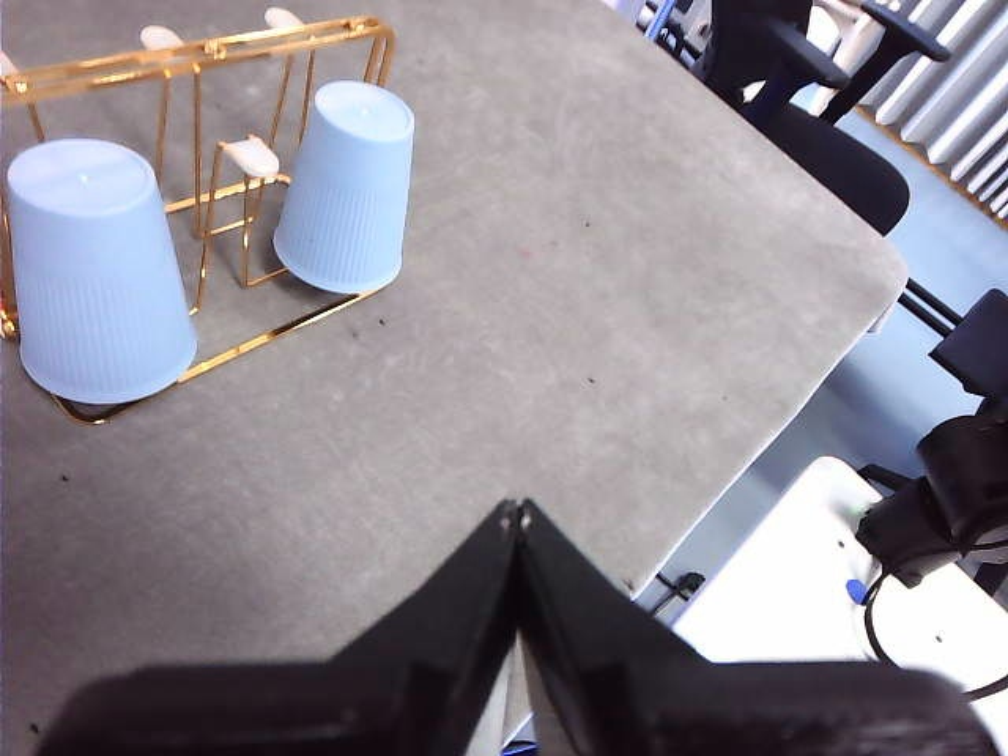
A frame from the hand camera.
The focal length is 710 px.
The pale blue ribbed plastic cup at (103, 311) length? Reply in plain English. Somewhere around 12.8 centimeters.
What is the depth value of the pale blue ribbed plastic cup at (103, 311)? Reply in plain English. I'd say 33.5 centimeters.
